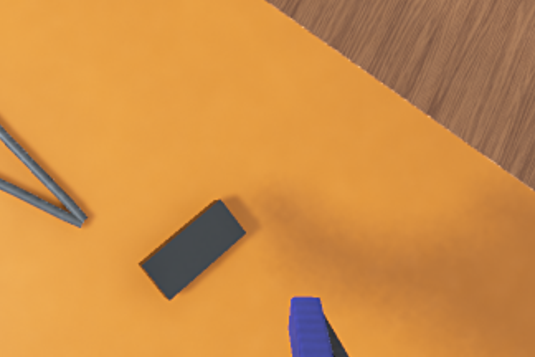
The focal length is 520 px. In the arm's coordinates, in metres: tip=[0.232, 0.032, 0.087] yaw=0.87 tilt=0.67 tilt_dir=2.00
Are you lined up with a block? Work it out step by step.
Block: pixel (192, 248)
Where the gripper would land if it went straight down: (86, 268)
Error right in the picture ≈ 0.041 m
Error up in the picture ≈ 0.009 m
Picture right, in the arm's axes = (cos(yaw), sin(yaw)) = (cos(0.87), sin(0.87)) = (0.645, 0.764)
Picture up, in the arm's axes = (-sin(yaw), cos(yaw)) = (-0.764, 0.645)
Move = error right × picture right + error up × picture up = 0.041 × (0.645, 0.764) + 0.009 × (-0.764, 0.645) = (0.020, 0.037) m
Target = tip + move = (0.232, 0.032) + (0.020, 0.037) = (0.252, 0.069) m
Length of the move = √(0.020² + 0.037²) = 0.042 m
Lined up (within 0.02 m)? 0.042 ≥ 0.02, so no
